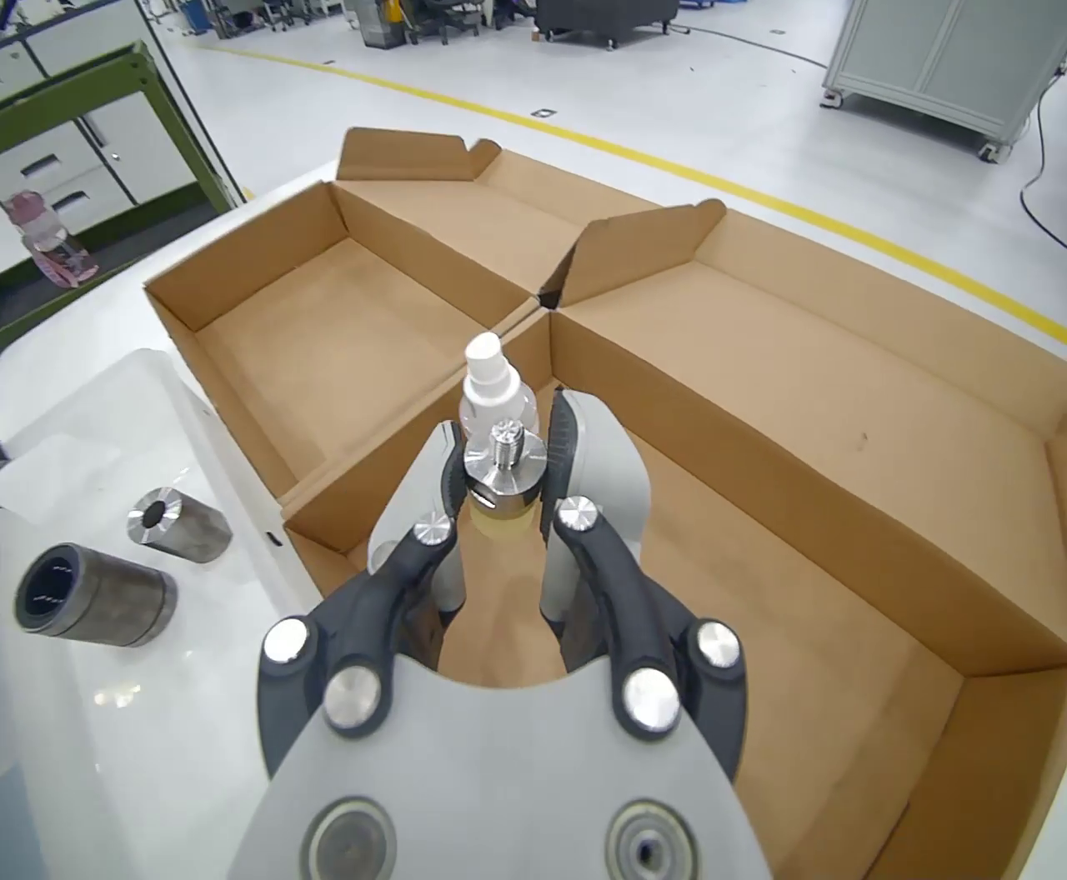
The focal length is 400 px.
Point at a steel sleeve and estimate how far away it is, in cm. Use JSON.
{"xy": [181, 526], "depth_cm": 24.4}
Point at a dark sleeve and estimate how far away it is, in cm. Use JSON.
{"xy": [91, 592], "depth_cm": 20.9}
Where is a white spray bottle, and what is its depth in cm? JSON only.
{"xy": [493, 390], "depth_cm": 17.4}
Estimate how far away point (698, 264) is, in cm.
37.3
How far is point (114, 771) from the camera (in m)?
0.21
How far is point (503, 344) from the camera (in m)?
0.26
